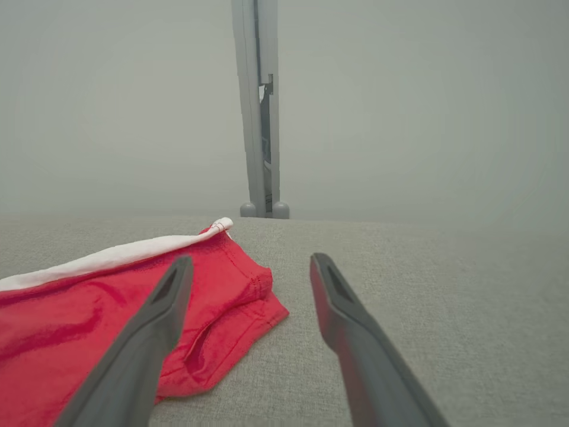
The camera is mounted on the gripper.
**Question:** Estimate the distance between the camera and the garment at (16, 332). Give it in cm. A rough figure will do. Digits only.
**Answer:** 17

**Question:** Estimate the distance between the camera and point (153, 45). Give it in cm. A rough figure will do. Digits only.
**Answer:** 53

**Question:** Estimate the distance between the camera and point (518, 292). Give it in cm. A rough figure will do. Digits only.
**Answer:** 26

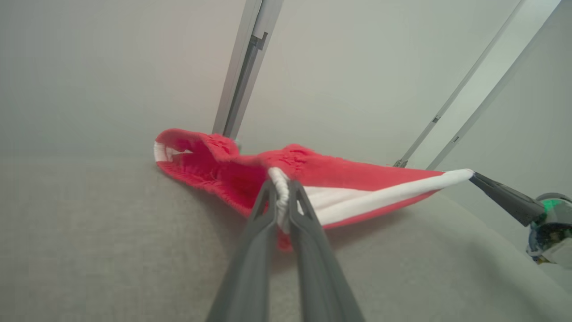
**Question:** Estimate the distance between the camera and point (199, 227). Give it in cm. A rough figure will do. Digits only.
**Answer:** 16

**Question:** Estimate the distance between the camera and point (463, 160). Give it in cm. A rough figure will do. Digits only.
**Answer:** 100

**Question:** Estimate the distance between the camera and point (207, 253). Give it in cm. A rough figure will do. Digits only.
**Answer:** 15

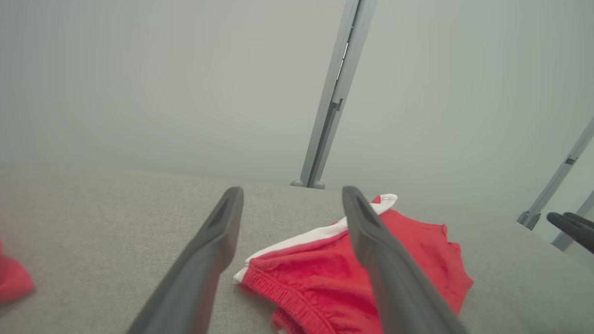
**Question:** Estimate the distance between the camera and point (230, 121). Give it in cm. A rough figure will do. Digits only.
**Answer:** 65

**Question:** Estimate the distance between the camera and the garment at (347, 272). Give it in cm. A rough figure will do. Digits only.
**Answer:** 23

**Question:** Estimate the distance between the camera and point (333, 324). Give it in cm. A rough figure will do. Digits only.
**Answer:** 18

